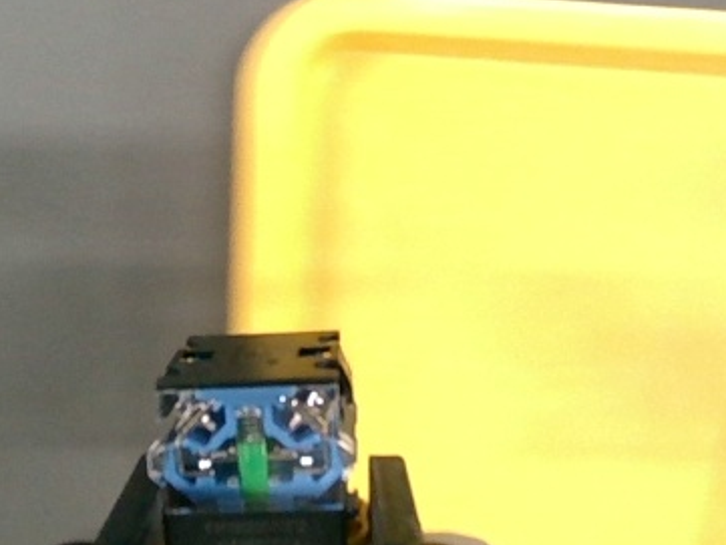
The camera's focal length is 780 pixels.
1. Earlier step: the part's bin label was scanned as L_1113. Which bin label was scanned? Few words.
L_1113
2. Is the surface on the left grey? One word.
Yes
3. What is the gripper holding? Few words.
A small black and blue electrical component
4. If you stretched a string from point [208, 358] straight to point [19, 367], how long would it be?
21.5cm
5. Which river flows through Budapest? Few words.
The Danube
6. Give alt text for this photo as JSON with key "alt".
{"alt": "A gripper holding a small black and blue component at the edge of a yellow tray"}
